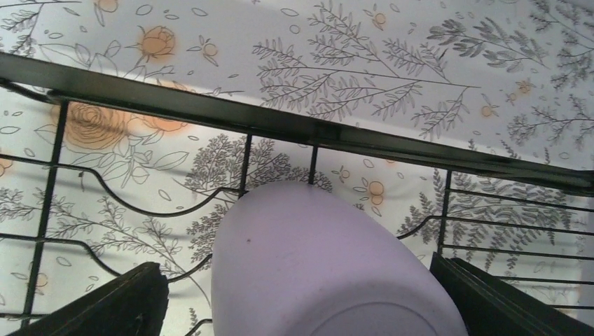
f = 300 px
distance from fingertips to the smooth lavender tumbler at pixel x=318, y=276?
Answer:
about 3.3 cm
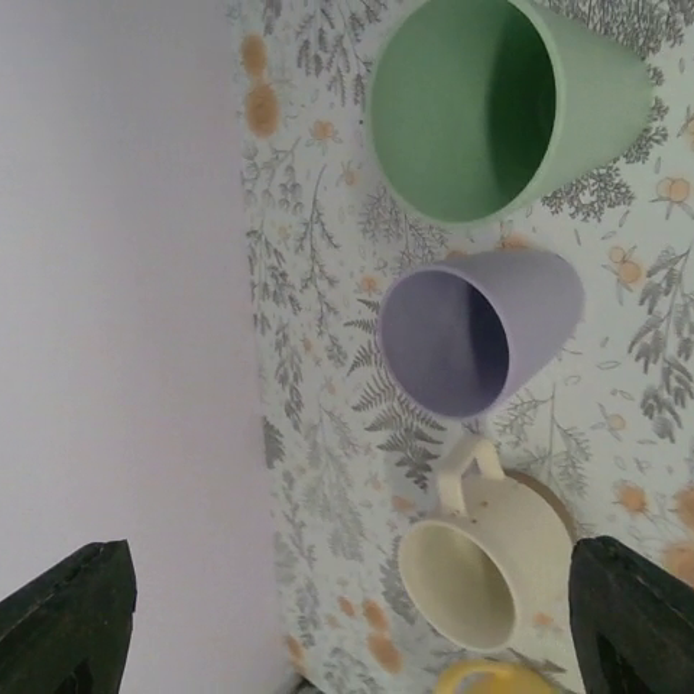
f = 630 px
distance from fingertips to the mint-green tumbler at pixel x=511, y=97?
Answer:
about 28.3 cm
